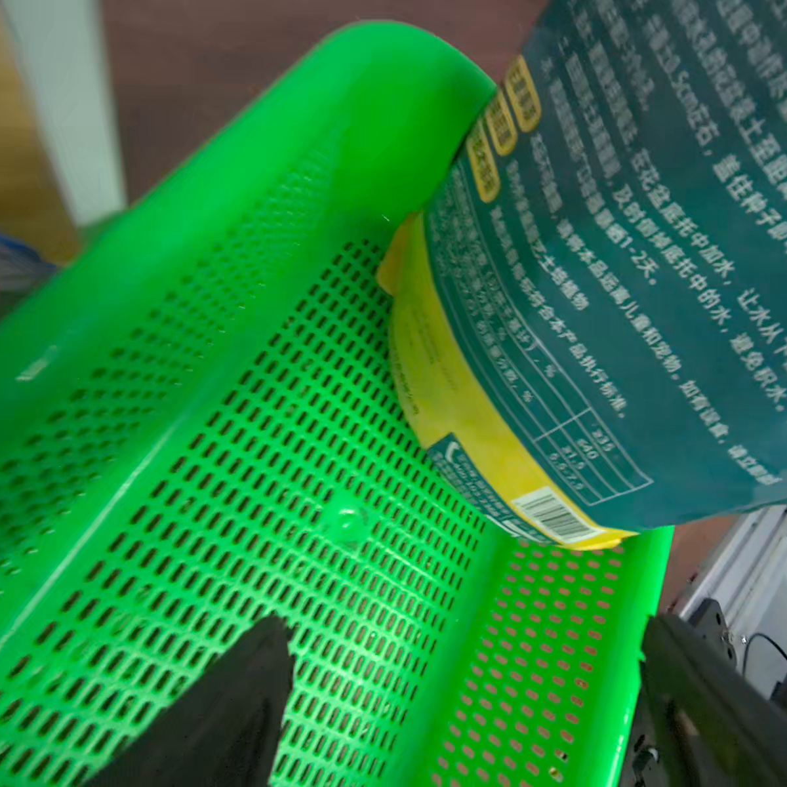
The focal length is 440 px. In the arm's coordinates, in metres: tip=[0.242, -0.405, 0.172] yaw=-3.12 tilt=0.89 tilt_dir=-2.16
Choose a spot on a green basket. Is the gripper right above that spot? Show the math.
Green basket: pixel (160, 471)
Spot straight below the gripper: (279, 559)
Gap right in the image ≈ -0.054 m
Gap up in the image ≈ 0.038 m
Image right, in the arm's axes = (cos(yaw), sin(yaw)) = (cos(-3.12), sin(-3.12)) = (-1.000, -0.022)
Image up, in the arm's axes = (-sin(yaw), cos(yaw)) = (0.022, -1.000)
Move = gap right · image right + gap up · image up = -0.054 · (-1.000, -0.022) + 0.038 · (0.022, -1.000) = (0.055, -0.037) m
New position = tip + move = (0.242, -0.405) + (0.055, -0.037) = (0.297, -0.442) m
Distance to move = √(0.055² + (-0.037)²) = 0.066 m
Lined up (within 0.02 m)? 0.066 ≥ 0.02, so no
